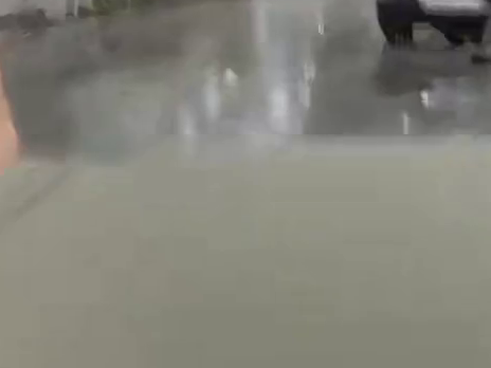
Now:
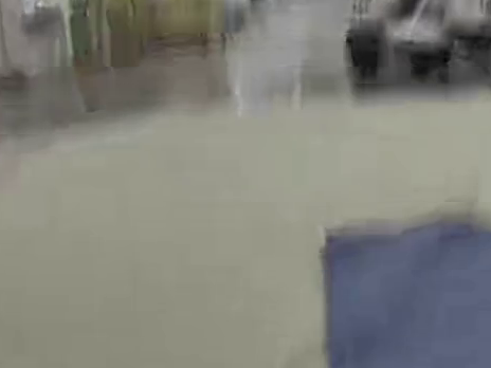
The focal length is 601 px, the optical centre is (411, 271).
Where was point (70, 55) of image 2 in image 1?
out of view
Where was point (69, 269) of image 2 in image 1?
out of view
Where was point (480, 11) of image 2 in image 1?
out of view
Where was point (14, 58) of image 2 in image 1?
out of view
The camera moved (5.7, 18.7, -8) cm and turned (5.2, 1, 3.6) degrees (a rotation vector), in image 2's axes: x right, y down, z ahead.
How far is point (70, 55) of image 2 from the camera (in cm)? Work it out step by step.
In image 1: out of view, so can't triangulate
Depth by eye ≈ 610.9 cm
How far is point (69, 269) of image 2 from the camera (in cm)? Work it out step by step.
In image 1: out of view, so can't triangulate
Depth by eye ≈ 51.9 cm
